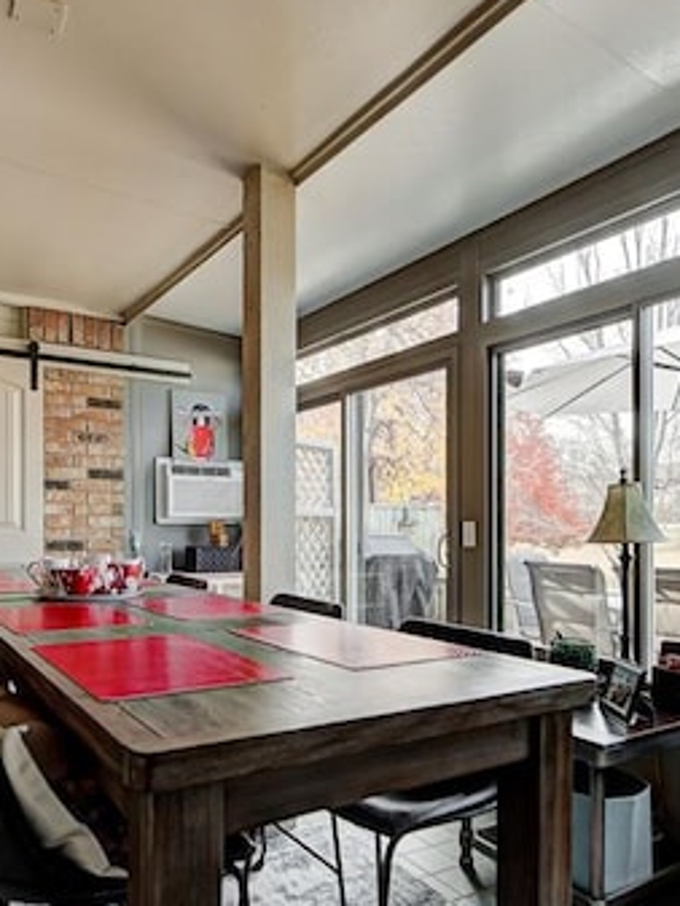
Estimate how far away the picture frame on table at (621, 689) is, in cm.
232.2
